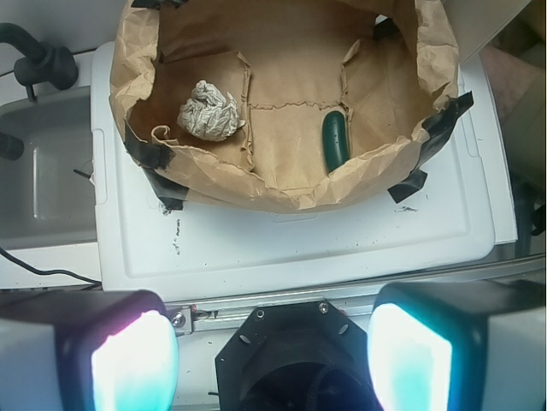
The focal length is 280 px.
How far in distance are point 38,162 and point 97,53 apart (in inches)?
6.17

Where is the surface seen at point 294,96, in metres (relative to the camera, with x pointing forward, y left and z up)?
(0.294, -0.036, 0.119)

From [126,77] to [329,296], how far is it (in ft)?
0.844

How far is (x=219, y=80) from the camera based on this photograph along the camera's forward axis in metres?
0.295

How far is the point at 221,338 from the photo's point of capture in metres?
0.281

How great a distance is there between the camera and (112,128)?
0.991 feet

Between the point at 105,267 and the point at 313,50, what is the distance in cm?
31.8

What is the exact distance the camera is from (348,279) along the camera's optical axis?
0.280 m

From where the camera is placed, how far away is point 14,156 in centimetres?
25.8

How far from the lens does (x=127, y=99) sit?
0.180 m

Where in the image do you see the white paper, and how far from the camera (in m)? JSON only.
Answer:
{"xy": [209, 110], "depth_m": 0.256}

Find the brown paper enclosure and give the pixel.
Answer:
(282,193)

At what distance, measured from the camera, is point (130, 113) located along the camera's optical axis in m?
0.182

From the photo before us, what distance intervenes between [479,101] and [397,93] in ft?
0.335

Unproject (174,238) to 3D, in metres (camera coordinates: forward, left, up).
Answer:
(0.289, 0.088, -0.029)

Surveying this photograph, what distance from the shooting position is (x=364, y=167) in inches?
6.91
